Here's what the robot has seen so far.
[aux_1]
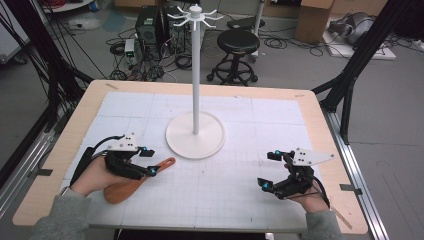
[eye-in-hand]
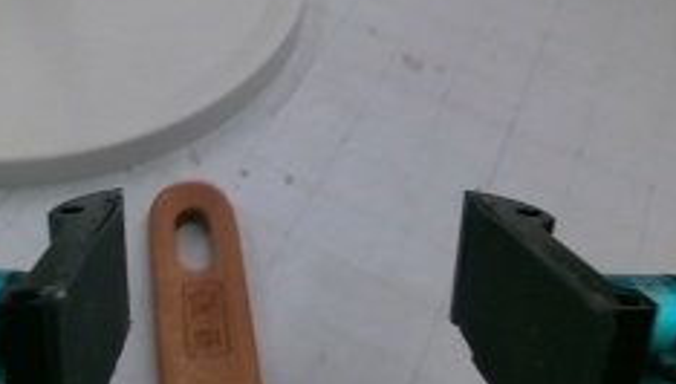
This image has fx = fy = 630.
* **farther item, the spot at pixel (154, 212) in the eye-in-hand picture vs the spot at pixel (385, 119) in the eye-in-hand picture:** the spot at pixel (385, 119) in the eye-in-hand picture
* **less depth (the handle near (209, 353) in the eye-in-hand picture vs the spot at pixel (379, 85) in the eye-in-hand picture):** the handle near (209, 353) in the eye-in-hand picture
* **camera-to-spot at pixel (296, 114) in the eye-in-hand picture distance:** 21.3 centimetres
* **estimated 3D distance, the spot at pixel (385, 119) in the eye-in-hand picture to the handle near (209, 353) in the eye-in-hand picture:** 10.5 centimetres
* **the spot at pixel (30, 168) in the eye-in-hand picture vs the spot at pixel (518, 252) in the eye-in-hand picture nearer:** the spot at pixel (518, 252) in the eye-in-hand picture
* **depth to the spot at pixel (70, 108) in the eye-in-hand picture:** 18.1 centimetres
